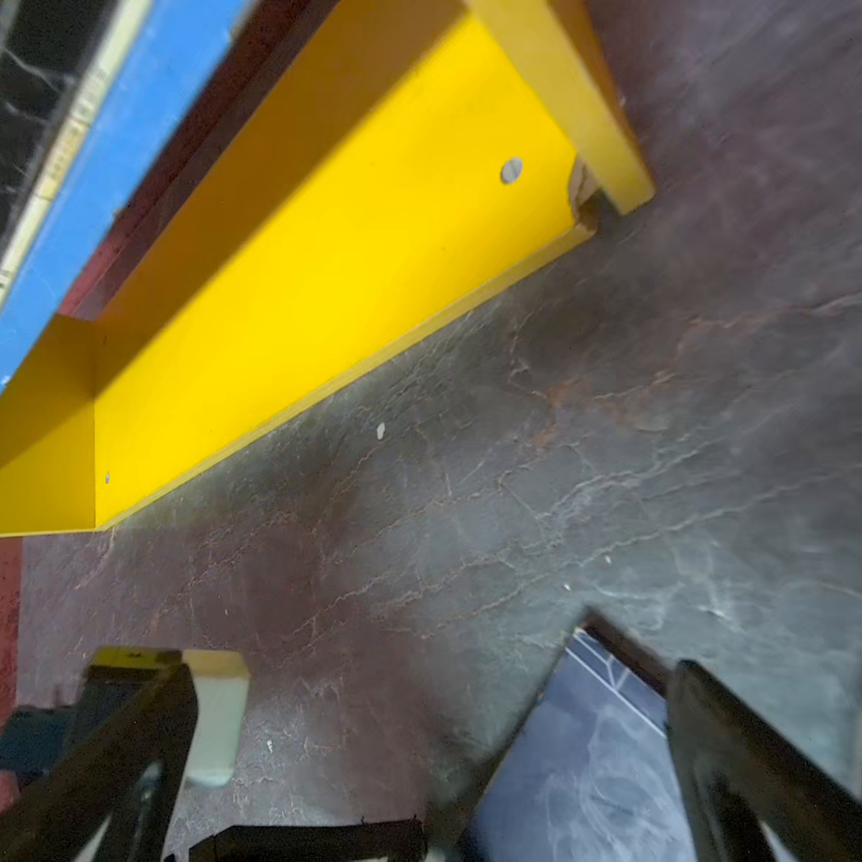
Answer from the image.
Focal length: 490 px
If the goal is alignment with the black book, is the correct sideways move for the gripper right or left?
Left

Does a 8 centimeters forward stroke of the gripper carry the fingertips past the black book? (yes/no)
Yes

